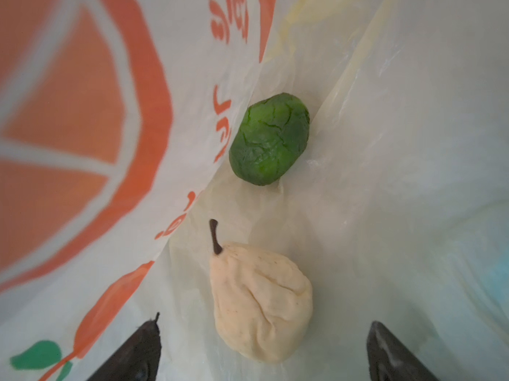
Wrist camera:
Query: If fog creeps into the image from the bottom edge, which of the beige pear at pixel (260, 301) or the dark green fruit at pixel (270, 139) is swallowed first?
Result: the beige pear
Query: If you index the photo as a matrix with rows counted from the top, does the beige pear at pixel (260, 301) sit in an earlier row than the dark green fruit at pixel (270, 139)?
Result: no
